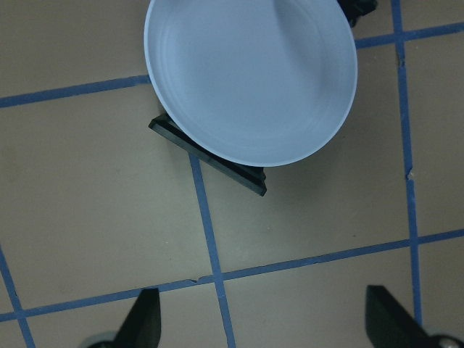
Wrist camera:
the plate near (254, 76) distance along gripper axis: 190 millimeters
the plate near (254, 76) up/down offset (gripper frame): 135 millimeters up
